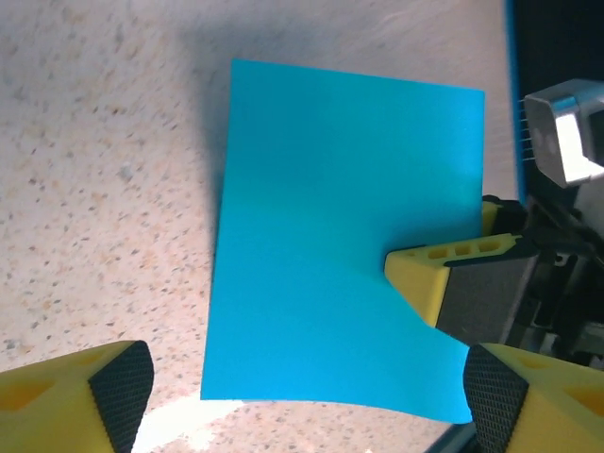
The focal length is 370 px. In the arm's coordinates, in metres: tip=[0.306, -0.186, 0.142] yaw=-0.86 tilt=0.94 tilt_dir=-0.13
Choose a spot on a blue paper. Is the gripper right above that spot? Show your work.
Blue paper: pixel (351, 167)
Where the gripper would land: (124, 311)
Gap right in the picture ≈ 0.080 m
Gap up in the picture ≈ 0.074 m
Picture right, in the arm's axes = (cos(yaw), sin(yaw)) = (cos(-0.86), sin(-0.86)) = (0.652, -0.758)
Picture up, in the arm's axes = (-sin(yaw), cos(yaw)) = (0.758, 0.652)
Move = gap right × picture right + gap up × picture up = 0.080 × (0.652, -0.758) + 0.074 × (0.758, 0.652) = (0.108, -0.012) m
Target = tip + move = (0.306, -0.186) + (0.108, -0.012) = (0.414, -0.198) m
Length of the move = √(0.108² + (-0.012)²) = 0.109 m
Lined up (within 0.02 m)? 0.109 ≥ 0.02, so no
